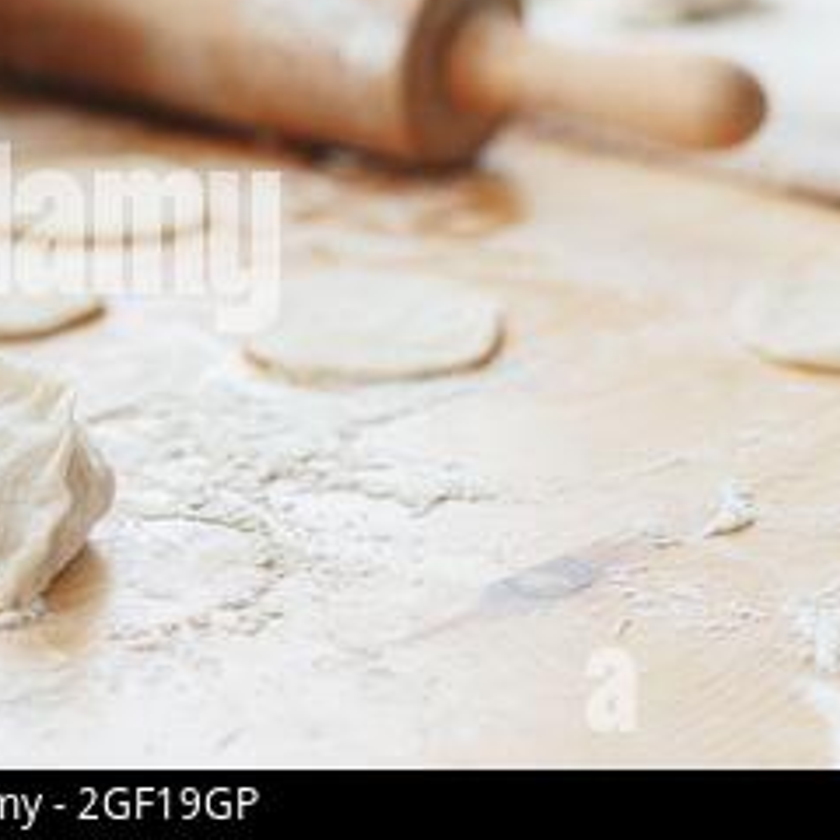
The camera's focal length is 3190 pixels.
> What is the real-world size of the rolling pin handle at x=603, y=85 at its longest (m)? Leave out the unit.
0.088
> what's the real distance the rolling pin handle at x=603, y=85 to the rolling pin at x=292, y=26
(Unit: m) Leave out the unit.
0.105
> Distance of the rolling pin at x=292, y=26 from the lens (m)? Leave out the unit.
0.943
> What's the camera depth reading for the rolling pin handle at x=603, y=85 (m)? Leave out the unit.
0.882
